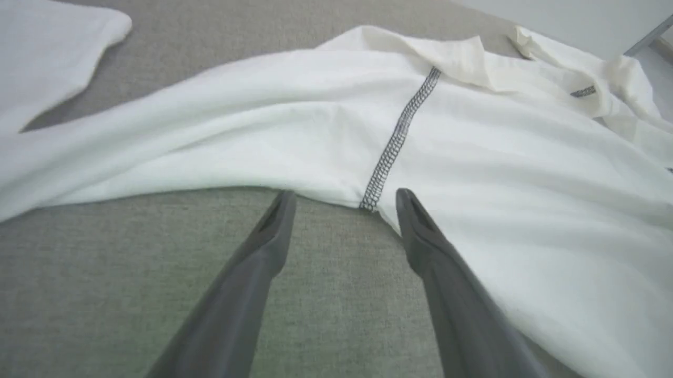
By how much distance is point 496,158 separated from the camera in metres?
0.180

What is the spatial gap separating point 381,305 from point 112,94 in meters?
0.193

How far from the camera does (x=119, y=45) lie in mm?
165

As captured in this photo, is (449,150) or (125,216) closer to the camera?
(125,216)

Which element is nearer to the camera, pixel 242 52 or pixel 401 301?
pixel 401 301

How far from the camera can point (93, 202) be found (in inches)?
4.67

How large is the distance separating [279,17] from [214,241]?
0.201m

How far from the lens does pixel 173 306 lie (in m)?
0.109

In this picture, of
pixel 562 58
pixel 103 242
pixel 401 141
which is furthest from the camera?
pixel 562 58

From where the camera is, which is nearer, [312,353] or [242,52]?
[312,353]

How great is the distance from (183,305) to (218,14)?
214 mm

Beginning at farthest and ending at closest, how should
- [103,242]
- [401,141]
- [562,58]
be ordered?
[562,58] → [401,141] → [103,242]

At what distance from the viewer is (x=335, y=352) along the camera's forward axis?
118 millimetres

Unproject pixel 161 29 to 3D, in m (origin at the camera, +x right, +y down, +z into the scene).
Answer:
(-0.126, -0.108, 0.181)

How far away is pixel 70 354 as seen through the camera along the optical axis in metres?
0.093

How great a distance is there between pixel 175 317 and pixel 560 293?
0.707 feet

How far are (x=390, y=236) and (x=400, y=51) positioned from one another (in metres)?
0.148

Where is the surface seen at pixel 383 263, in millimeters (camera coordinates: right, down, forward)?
(26, 46, 141)

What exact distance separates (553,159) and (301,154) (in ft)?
0.621

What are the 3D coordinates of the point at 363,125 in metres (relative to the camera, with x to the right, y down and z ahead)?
(0.018, -0.036, 0.170)

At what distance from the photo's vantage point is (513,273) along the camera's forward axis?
0.156m

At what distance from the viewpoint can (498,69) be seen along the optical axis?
0.744 ft

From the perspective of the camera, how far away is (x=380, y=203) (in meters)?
0.147
